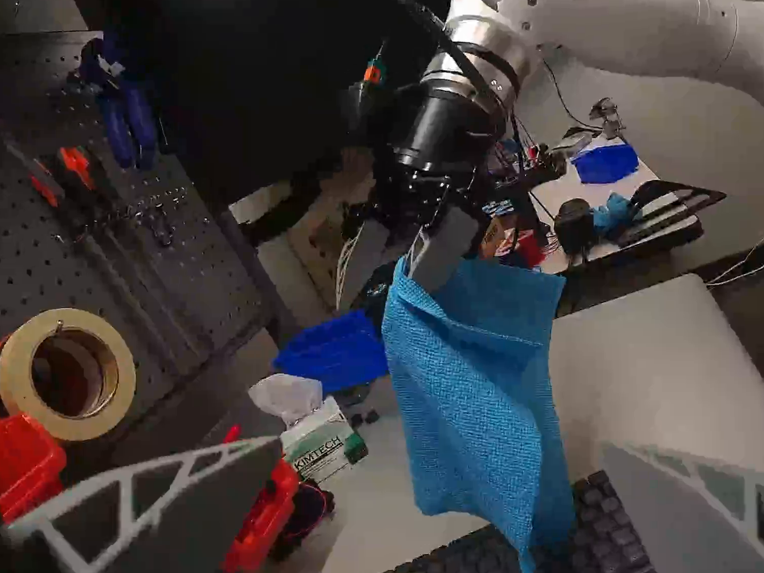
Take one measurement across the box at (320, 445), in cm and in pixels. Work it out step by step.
True size ≈ 8.9 cm
Edge pixels: (302, 419), (338, 470)
Apparent size = √((338 − 302)² + (470 − 419)²) = 62 px
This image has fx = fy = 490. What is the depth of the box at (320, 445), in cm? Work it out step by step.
Distance from the camera = focal length × true size / apparent size = 490 × 8.9 / 62 = 70.3 cm
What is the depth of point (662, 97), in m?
2.078
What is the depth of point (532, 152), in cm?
208.2
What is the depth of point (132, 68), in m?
0.531
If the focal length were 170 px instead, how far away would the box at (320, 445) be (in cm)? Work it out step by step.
Distance from the camera = focal length × true size / apparent size = 170 × 8.9 / 62 = 24.4 cm
